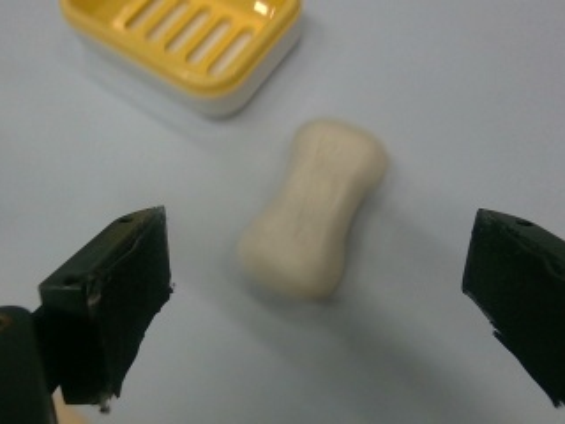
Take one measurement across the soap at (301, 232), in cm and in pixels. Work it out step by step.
Physical size ≈ 8.9 cm
Edge pixels: (277, 292), (346, 124)
Size in pixels = sqrt((346 - 277)^2 + (292 - 124)^2) = 182 px
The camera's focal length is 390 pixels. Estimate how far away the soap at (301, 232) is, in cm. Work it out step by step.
Depth = focal length * physical size / size in pixels = 390 * 8.9 / 182 = 19.1 cm
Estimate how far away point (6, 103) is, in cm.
24.2
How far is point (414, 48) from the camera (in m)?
0.244
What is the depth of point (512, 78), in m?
0.234
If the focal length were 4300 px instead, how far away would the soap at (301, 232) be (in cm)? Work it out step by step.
Depth = focal length * physical size / size in pixels = 4300 * 8.9 / 182 = 210.3 cm
